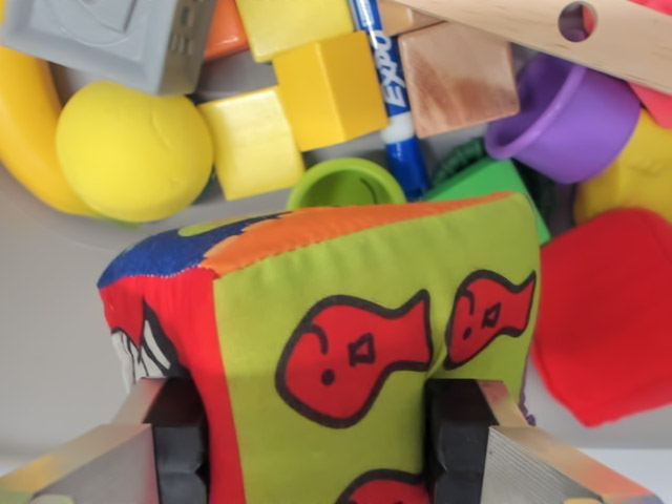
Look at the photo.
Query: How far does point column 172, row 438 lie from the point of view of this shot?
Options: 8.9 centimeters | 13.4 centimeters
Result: 8.9 centimeters
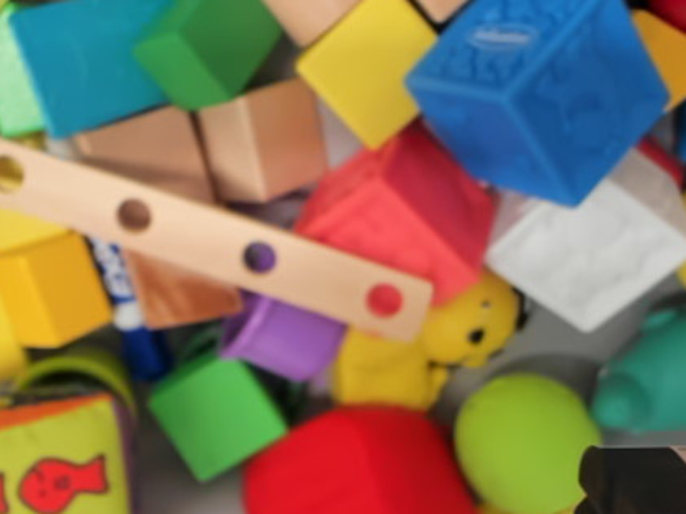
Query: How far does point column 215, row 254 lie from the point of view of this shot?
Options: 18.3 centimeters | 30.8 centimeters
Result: 30.8 centimeters
